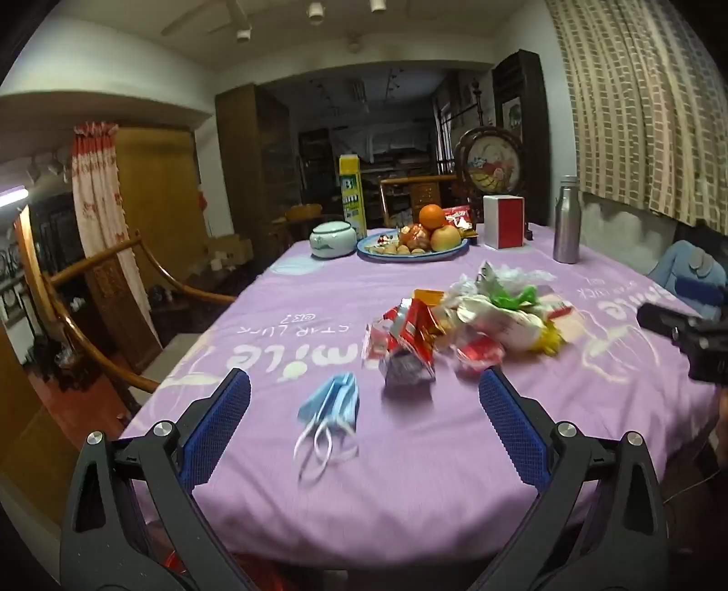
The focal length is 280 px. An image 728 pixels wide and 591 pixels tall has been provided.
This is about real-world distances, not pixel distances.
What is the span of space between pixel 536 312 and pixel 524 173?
0.670 m

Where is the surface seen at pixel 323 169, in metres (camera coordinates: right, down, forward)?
(-0.818, -2.413, 5.152)

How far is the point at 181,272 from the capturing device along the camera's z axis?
1.980 metres

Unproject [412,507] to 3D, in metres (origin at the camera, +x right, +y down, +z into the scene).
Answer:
(0.034, 0.154, 0.154)

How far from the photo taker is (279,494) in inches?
6.80

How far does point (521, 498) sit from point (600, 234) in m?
1.738

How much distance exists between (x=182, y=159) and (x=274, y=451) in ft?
8.998

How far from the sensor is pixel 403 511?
6.02 inches

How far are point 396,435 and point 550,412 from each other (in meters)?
0.150

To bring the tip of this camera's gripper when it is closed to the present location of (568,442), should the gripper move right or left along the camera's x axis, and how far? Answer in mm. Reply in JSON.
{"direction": "right", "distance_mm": 59}

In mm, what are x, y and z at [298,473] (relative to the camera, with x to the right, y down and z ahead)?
(-55, 153, 195)

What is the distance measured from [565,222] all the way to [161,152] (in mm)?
2658

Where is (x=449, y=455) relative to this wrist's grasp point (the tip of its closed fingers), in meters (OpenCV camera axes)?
(0.070, 0.100, 0.064)

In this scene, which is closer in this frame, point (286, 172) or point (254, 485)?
point (254, 485)

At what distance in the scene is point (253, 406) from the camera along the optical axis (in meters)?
0.293

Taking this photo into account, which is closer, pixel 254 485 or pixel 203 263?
pixel 254 485

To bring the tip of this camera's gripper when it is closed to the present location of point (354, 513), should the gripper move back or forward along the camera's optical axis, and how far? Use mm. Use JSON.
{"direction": "forward", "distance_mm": 25}

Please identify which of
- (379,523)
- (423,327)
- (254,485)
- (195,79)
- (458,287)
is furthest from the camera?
(195,79)

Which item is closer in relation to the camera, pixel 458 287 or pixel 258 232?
pixel 458 287

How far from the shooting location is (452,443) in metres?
0.206

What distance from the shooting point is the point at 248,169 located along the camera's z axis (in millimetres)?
2253

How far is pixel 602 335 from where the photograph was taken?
0.278 m

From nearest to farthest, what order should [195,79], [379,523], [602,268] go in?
1. [379,523]
2. [602,268]
3. [195,79]

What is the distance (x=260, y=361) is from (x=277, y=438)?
169 mm

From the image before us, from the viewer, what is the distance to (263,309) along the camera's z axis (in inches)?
22.72

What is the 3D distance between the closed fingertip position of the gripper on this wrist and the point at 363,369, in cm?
21.7

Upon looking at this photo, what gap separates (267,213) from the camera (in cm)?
241.1
